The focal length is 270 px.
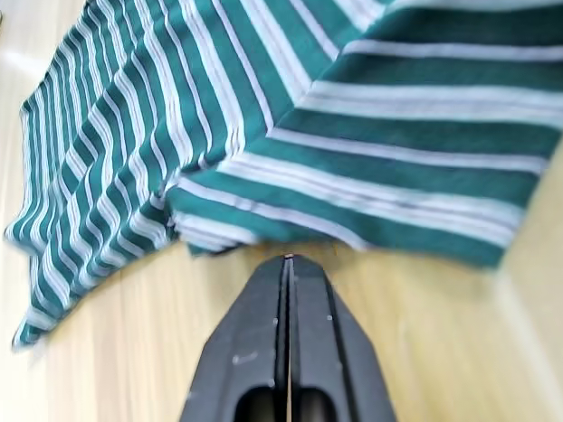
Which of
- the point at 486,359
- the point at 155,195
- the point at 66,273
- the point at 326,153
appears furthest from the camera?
the point at 66,273

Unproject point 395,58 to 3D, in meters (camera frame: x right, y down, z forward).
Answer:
(0.041, -0.055, 0.104)

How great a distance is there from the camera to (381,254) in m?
0.10

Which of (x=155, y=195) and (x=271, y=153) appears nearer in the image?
(x=271, y=153)

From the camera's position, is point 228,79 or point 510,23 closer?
point 510,23

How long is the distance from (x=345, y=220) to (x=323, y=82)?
0.05m

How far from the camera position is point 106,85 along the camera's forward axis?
22.2cm

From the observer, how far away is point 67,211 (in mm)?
214

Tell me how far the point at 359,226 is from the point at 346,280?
0.02 meters

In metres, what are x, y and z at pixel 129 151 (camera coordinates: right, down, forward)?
(-0.102, -0.040, 0.190)

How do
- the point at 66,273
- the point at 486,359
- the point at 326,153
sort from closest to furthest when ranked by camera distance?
the point at 486,359
the point at 326,153
the point at 66,273

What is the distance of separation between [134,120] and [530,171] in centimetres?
21.5

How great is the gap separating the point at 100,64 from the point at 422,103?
0.852 feet

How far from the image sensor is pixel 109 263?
0.17 meters

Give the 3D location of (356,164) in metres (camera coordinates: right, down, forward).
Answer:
(0.028, -0.017, 0.105)

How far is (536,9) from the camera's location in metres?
0.09

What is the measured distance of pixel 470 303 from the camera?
0.279ft

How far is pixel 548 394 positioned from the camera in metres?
0.07

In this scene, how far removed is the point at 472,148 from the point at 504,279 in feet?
0.15

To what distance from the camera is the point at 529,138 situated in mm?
88

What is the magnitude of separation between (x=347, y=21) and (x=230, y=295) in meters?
0.13

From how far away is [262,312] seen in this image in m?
0.07
